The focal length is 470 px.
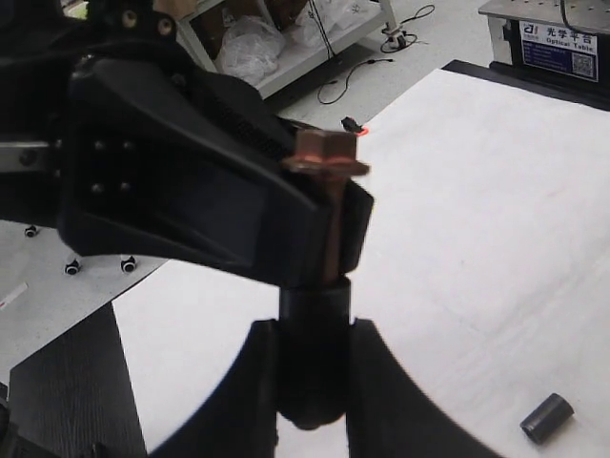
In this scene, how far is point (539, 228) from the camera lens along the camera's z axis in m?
0.457

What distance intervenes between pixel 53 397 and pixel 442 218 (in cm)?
50.2

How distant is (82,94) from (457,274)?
407mm

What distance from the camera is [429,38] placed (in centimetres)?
246.6

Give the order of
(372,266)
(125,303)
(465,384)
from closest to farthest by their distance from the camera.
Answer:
(465,384) < (372,266) < (125,303)

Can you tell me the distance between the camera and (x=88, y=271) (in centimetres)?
213.3

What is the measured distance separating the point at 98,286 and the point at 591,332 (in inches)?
78.62

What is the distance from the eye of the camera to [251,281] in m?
0.569

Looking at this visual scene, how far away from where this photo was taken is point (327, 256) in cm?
10.4

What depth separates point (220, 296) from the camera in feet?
1.876

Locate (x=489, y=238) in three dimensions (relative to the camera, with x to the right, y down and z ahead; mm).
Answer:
(182, 30, 474)

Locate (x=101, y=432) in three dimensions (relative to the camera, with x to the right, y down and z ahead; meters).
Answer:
(-0.218, 0.235, 0.496)

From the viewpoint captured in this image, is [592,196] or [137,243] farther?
[592,196]

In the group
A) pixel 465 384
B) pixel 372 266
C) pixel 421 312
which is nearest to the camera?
pixel 465 384

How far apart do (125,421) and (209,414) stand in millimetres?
491

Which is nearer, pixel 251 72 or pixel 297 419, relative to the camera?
pixel 297 419

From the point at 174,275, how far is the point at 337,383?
0.566m

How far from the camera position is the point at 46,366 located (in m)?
0.608

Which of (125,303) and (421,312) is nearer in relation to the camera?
(421,312)

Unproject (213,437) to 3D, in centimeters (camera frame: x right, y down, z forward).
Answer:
(-1.4, 3.4, 7.0)

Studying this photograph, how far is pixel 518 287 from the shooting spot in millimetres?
424

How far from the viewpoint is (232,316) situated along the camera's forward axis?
1.776 feet

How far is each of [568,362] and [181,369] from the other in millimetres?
376
